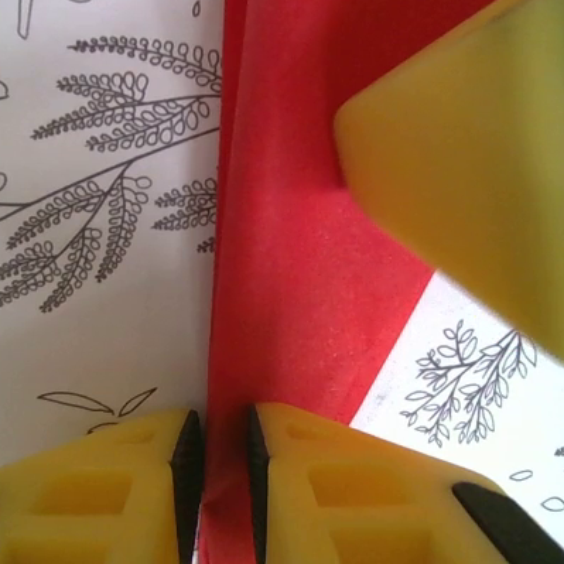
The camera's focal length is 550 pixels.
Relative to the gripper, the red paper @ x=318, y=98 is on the right.
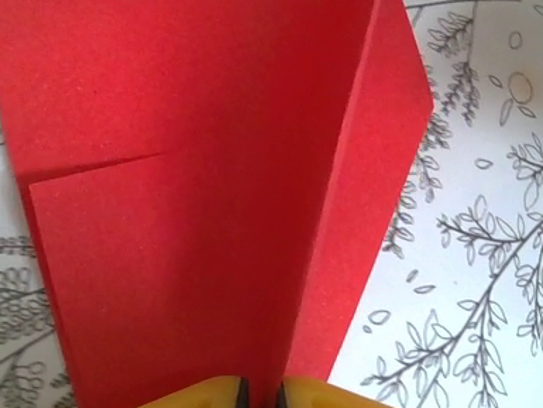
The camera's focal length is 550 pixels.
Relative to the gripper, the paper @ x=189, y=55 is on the left.
